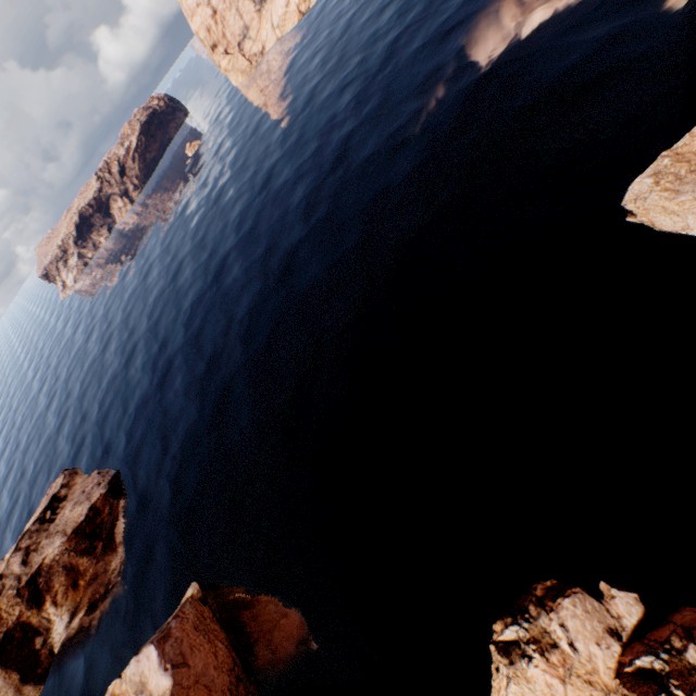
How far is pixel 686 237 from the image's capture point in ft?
68.7

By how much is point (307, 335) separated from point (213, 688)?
95.6 ft

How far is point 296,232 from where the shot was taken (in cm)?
5053

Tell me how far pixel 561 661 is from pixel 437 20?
71.7m

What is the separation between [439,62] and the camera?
45906 millimetres

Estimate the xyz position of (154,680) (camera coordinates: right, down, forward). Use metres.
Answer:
(-12.27, 21.12, 22.12)

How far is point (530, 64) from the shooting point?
35.3 metres

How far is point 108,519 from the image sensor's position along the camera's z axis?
48.6m

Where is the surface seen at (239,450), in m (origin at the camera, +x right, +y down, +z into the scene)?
(-11.82, 11.22, 38.00)

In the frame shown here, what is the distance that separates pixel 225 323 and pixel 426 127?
37.3m

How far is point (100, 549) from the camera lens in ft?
154

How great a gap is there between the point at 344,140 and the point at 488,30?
862 inches

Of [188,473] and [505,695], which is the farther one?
[188,473]

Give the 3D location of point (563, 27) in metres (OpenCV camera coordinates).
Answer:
(21.50, -31.89, 34.66)

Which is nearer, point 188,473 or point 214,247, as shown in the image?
point 188,473

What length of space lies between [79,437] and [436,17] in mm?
96138

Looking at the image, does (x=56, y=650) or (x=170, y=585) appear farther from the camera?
(x=56, y=650)

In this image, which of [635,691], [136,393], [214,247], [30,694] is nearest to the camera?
[635,691]

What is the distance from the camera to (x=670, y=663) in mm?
13391

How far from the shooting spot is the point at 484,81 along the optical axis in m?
38.7

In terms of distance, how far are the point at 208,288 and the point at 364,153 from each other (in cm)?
3429

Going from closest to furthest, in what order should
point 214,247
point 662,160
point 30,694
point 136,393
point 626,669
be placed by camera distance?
point 626,669
point 662,160
point 30,694
point 136,393
point 214,247

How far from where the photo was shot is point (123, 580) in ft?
135
